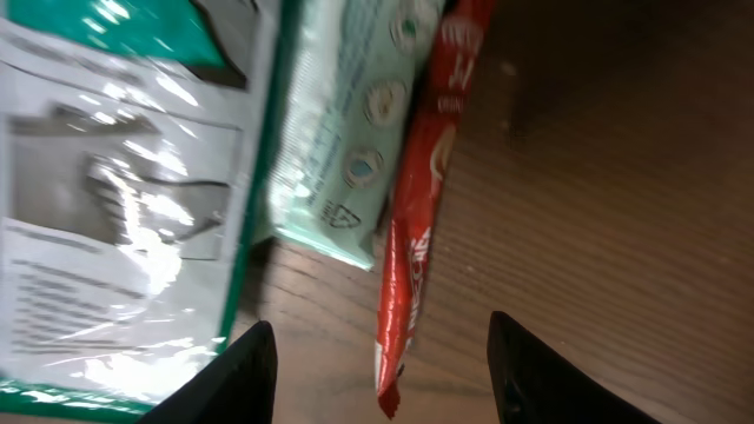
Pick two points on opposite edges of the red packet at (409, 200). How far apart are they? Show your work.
Physical span ≈ 1.3 cm
Opposite edges: (394, 197), (436, 207)
Span in pixels = √((436 − 394)² + (207 − 197)²) = 43 px
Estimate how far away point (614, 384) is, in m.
0.179
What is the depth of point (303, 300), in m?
0.164
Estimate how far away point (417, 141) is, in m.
0.107
